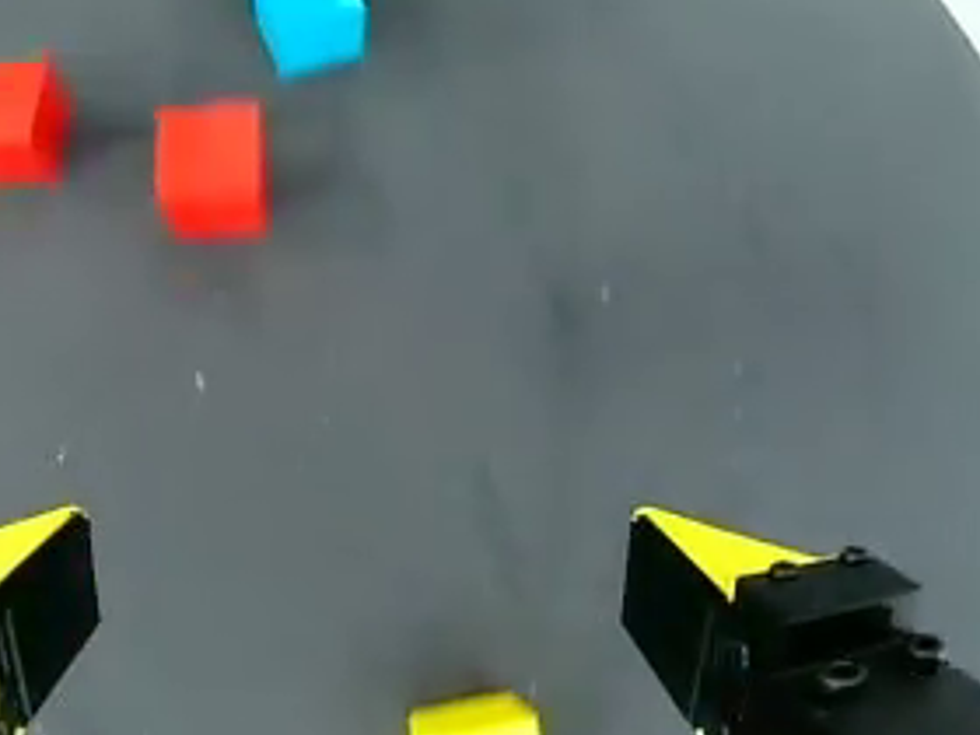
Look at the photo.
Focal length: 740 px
Input: If you read the photo like a line of Hebrew text, does the red cube at pixel <211, 183> come before or after the middle?
Output: after
Input: If the red cube at pixel <211, 183> were pushed sideways toward the image's nearest edge, would it go right or left?
Output: left
